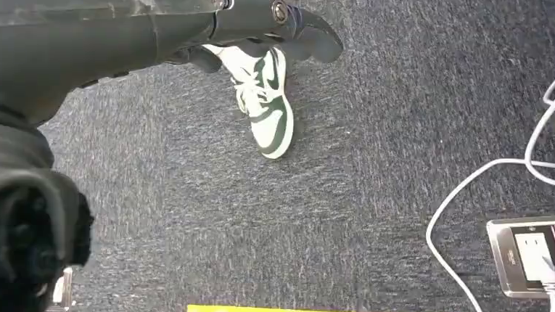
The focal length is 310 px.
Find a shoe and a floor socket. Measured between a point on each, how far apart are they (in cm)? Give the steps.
Shoe: pixel (268, 104), depth ≈ 60.2 cm
Floor socket: pixel (529, 253), depth ≈ 41.4 cm
Difference in the image plane ≈ 42.3 cm
Depth difference = 60.2 - 41.4 = 18.8 cm
Total distance = √(difference in the image plane² + depth difference²) = √(42.3² + 18.8²) = 46.3 cm
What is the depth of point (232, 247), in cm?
64.1
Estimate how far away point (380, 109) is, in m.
0.546
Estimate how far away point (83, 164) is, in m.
0.942
